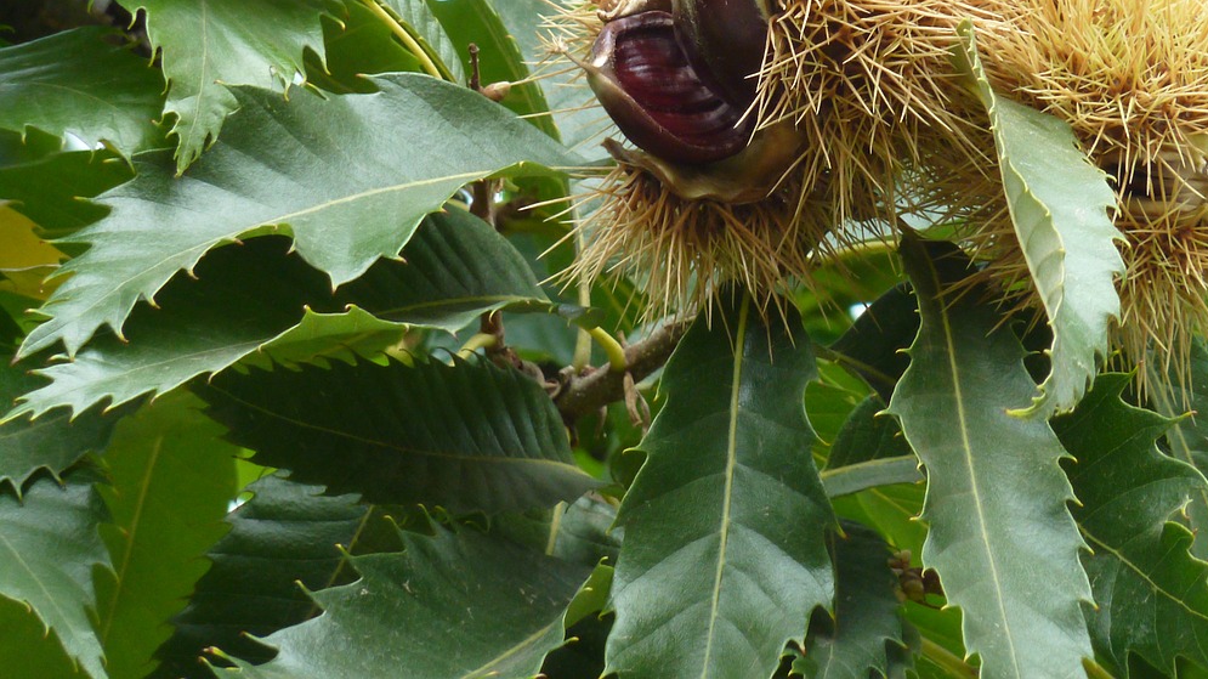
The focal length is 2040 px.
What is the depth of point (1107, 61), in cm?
25.3
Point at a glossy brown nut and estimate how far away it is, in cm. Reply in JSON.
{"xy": [720, 11], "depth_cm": 25.4}
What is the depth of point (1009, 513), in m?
0.240
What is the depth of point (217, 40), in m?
0.266
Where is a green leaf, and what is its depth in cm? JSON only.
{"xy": [294, 191], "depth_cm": 25.7}
